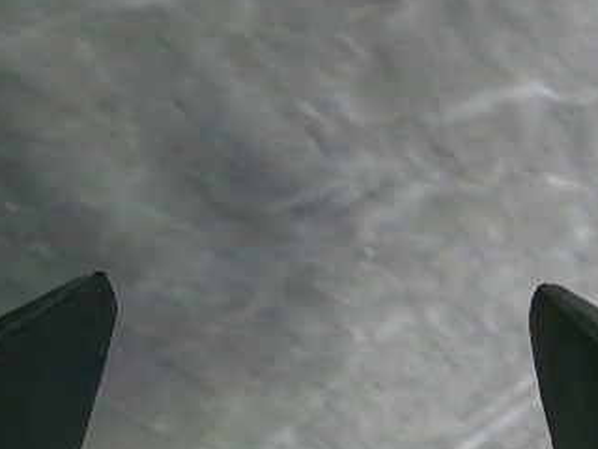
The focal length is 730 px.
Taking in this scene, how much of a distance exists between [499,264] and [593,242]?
46 millimetres

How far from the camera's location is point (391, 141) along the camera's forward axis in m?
0.21

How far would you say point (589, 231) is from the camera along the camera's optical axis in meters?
0.27

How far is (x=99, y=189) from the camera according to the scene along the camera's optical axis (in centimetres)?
18.1

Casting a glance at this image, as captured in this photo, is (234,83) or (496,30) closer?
(234,83)

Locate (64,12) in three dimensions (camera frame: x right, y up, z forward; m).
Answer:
(-0.051, 0.046, 0.161)

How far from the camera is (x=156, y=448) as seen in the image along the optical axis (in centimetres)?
22.2

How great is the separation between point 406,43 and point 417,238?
0.06m

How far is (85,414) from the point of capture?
0.457 ft

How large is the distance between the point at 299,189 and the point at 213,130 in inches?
1.27

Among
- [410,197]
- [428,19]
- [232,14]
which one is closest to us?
[232,14]

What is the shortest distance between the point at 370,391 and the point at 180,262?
92 mm

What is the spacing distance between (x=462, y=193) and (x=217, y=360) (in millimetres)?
93

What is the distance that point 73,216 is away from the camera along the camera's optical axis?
18.1cm

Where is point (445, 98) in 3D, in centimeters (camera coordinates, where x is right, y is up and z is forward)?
(4.4, 3.8, 21.6)

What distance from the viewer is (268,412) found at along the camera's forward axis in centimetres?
23.6

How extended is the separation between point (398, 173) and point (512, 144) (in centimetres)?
4.4

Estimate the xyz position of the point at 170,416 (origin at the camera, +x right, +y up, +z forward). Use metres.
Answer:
(-0.037, -0.056, 0.220)

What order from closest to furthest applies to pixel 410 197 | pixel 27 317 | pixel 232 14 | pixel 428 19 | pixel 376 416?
pixel 27 317
pixel 232 14
pixel 428 19
pixel 410 197
pixel 376 416

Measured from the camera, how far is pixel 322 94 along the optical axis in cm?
19.7

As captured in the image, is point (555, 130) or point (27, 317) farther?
point (555, 130)

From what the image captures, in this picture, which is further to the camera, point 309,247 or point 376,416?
point 376,416

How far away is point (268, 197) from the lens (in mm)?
203
